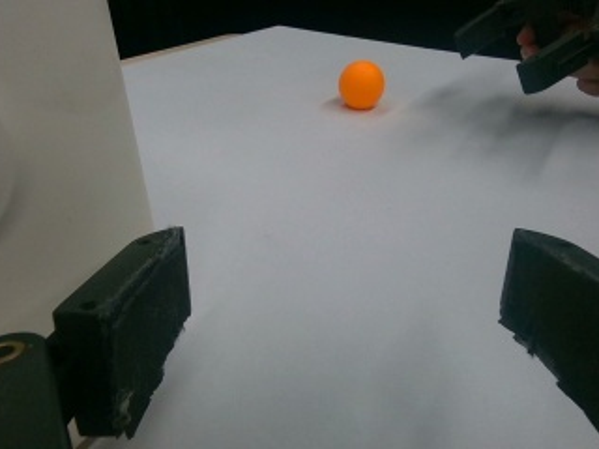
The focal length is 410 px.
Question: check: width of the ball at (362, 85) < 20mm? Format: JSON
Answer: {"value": false}

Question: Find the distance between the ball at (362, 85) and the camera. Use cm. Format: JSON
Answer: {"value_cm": 34.5}

